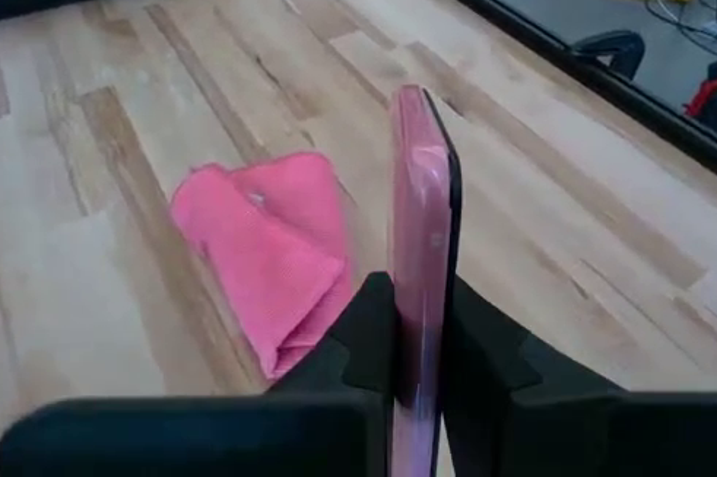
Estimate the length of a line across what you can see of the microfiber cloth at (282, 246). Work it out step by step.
Actual span ≈ 9.2 cm
Edge pixels: (221, 283), (340, 212)
Span in pixels = √((340 - 221)² + (283 - 212)²) = 139 px
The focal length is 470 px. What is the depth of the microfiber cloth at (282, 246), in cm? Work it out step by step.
Distance from the camera = focal length × actual span / span in pixels = 470 × 9.2 / 139 = 31.1 cm
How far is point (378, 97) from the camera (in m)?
0.459
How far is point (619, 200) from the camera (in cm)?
37.8
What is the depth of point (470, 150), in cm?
41.2
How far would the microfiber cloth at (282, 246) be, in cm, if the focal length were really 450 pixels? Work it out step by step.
Distance from the camera = focal length × actual span / span in pixels = 450 × 9.2 / 139 = 29.8 cm
